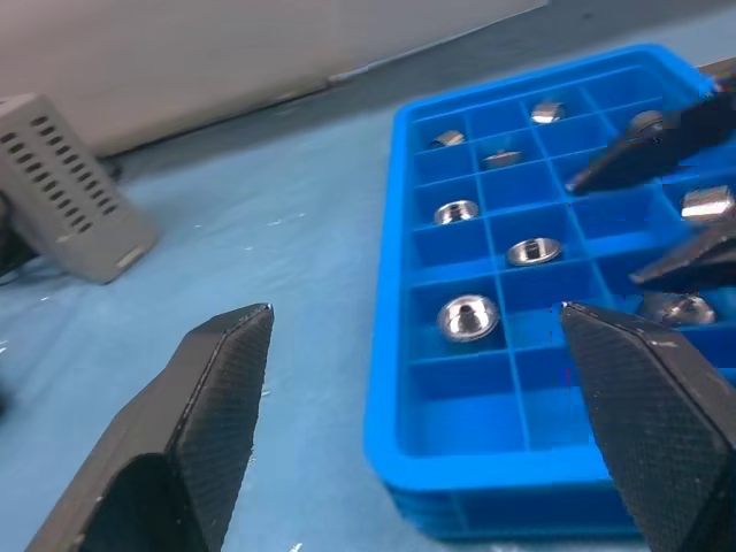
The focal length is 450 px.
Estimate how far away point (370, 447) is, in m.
0.182
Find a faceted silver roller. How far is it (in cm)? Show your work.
Pixel: (468, 316)
Endpoints: (438, 317), (498, 317)
Size in pixels = 498 - 438 = 60 px
Real size ≈ 3.2 cm
Depth = focal length * real size / size in pixels = 450 * 3.2 / 60 = 24.0 cm
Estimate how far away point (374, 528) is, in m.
0.210
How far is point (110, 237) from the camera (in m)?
0.479
